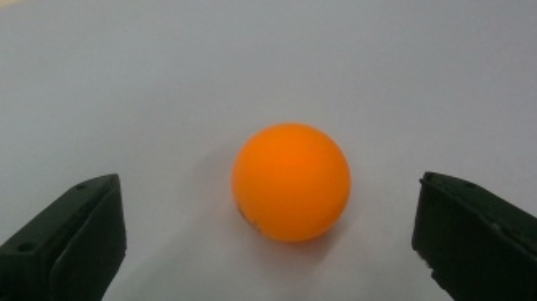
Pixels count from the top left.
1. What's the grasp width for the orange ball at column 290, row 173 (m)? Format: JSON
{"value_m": 0.037}
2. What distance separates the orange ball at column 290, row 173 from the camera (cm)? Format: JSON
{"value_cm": 10.6}
